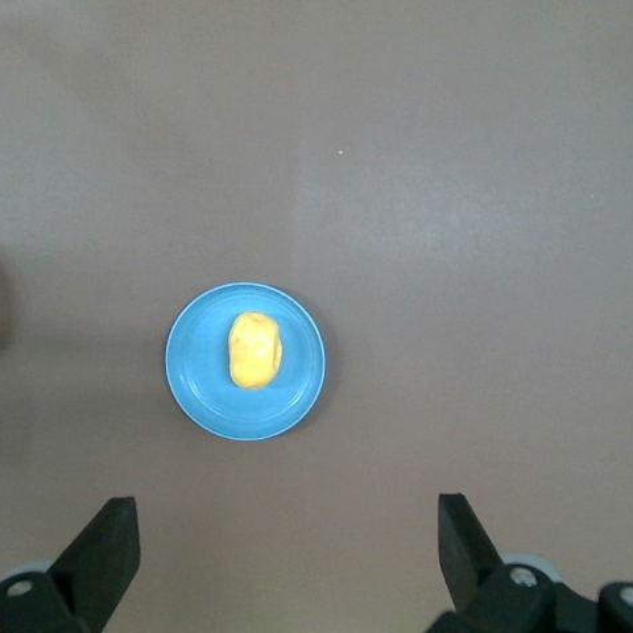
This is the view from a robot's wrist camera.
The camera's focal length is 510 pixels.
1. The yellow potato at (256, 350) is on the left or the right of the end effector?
left
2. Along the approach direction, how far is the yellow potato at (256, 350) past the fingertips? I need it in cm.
43.8
